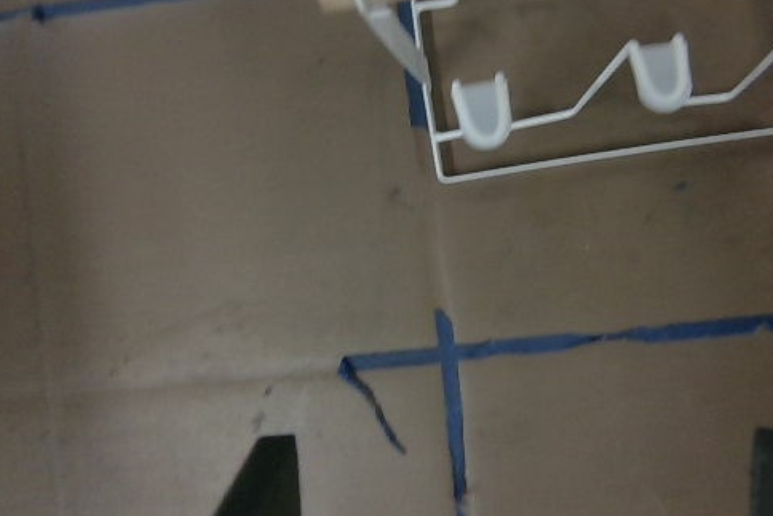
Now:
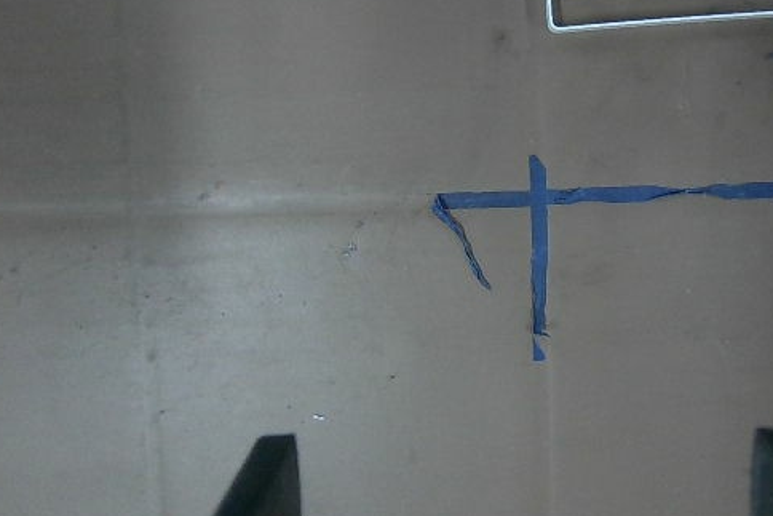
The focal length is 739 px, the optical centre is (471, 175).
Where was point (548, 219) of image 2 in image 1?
[460, 376]
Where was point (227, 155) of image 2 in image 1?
[135, 330]
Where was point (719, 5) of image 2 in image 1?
[617, 139]
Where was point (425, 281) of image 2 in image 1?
[338, 450]
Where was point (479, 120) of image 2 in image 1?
[381, 277]
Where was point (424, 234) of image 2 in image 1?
[333, 399]
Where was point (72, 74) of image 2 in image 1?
out of view
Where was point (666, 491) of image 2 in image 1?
out of view
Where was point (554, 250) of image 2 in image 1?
[469, 409]
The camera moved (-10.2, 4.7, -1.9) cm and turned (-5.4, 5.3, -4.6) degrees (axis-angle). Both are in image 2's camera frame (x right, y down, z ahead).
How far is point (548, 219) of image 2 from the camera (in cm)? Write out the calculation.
In image 1: (460, 376)
Lens distortion: small
With the camera's turn undone = (460, 376) rotated by (5.4, -5.3, 4.6) degrees = (379, 300)
Parallax in x = 379 − 548 = -169 px
Pixels from centre = 379 − 471 = -92 px
Depth = (focal length × move right − pixels from centre × move ahead) / parallax = (739 × (-10.2) − (-92) × (-1.9)) / (-169) = (-7537.8 − 174.8) / (-169) = -7712.6 / (-169) = 45.6 cm
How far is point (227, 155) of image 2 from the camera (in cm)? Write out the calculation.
In image 1: (135, 330)
Lens distortion: small
With the camera's turn undone = (135, 330) rotated by (5.4, -5.3, 4.6) degrees = (45, 233)
Parallax in x = 45 − 227 = -182 px
Pixels from centre = 45 − 471 = -426 px
Depth = (focal length × move right − pixels from centre × move ahead) / parallax = (739 × (-10.2) − (-426) × (-1.9)) / (-182) = (-7537.8 − 809.4) / (-182) = -8347.2 / (-182) = 45.9 cm
